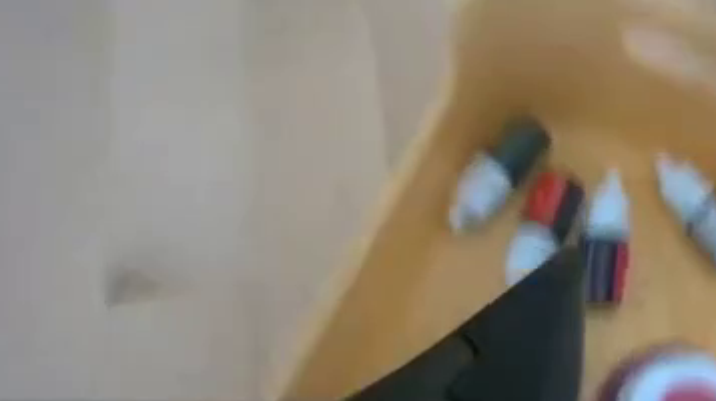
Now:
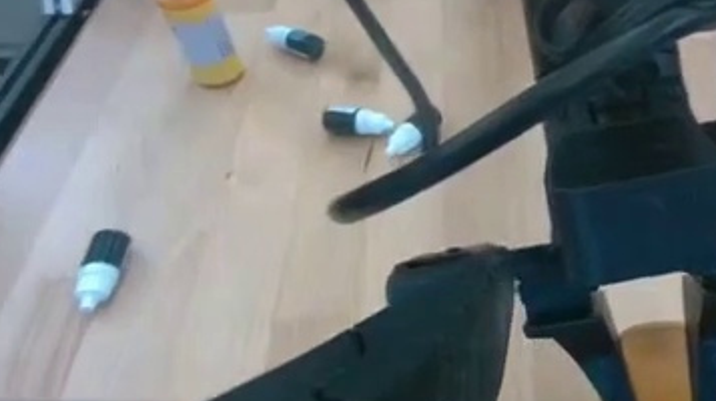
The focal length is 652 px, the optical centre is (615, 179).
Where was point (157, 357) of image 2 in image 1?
out of view
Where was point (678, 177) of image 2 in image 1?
moved
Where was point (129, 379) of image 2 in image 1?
out of view
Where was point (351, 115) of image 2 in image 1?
out of view
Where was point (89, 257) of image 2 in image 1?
out of view
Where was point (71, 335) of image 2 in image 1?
out of view
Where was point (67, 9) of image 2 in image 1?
out of view
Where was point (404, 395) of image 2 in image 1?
on the gripper
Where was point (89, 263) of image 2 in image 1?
out of view
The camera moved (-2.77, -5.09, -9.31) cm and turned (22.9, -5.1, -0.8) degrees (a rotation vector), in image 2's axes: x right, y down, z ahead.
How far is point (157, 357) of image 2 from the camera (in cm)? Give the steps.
Match in image 1: out of view, so can't triangulate
Estimated depth ≈ 34.1 cm
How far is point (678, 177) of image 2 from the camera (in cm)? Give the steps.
Match in image 1: it moved, so can't triangulate
Estimated depth ≈ 17.8 cm
